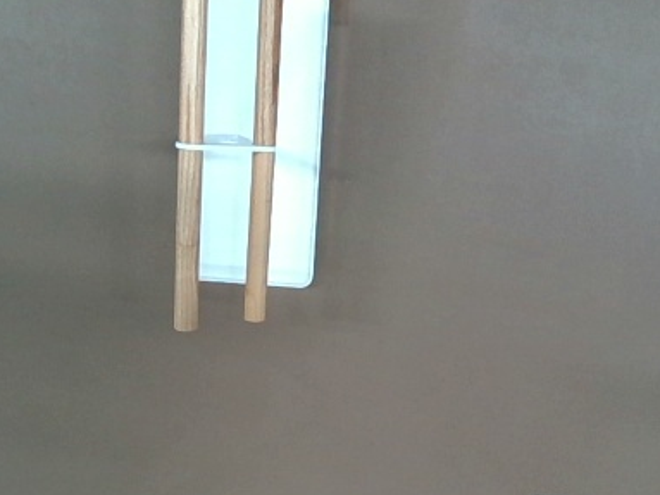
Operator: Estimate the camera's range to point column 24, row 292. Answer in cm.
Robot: 57.9
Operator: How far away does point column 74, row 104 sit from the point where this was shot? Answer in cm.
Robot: 54.8
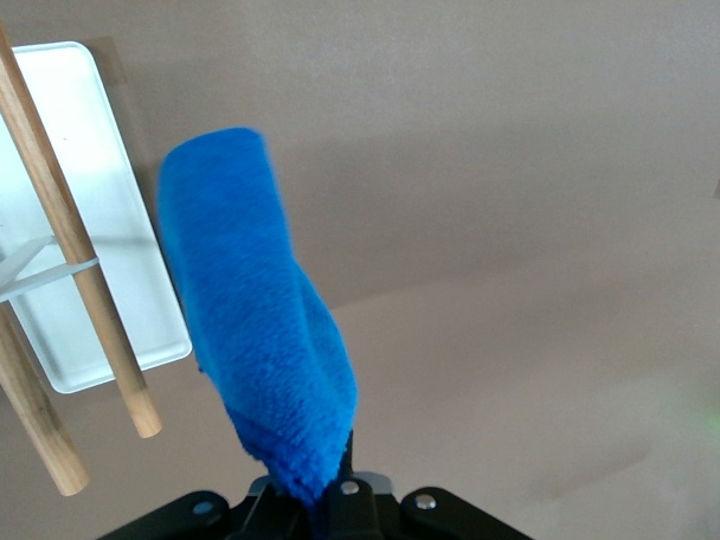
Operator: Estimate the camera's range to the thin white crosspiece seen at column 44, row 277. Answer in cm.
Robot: 23.2
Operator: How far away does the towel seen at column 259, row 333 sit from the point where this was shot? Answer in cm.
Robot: 12.8
